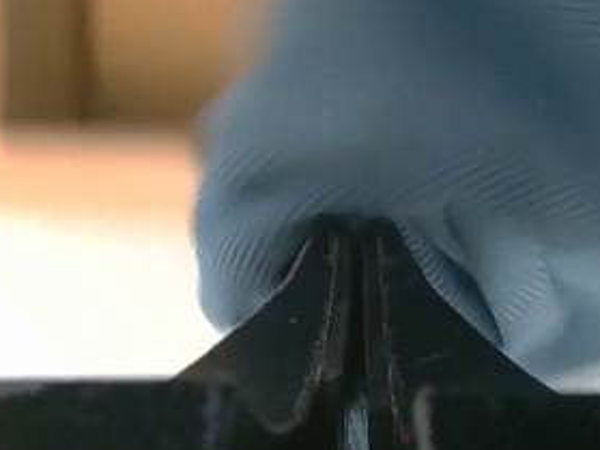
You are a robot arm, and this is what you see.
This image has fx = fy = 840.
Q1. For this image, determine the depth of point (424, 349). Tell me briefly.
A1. 0.089 m or so.

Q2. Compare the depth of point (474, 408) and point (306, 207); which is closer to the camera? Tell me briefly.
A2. Point (474, 408) sits closer.

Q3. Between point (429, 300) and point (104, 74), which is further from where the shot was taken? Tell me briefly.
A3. Point (104, 74) is farther.

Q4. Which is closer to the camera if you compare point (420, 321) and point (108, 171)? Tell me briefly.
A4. Looks like point (420, 321).

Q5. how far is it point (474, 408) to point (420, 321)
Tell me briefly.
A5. Around 0.063 m.

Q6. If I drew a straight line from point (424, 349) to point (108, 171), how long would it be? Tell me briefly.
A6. Somewhere around 0.100 m.

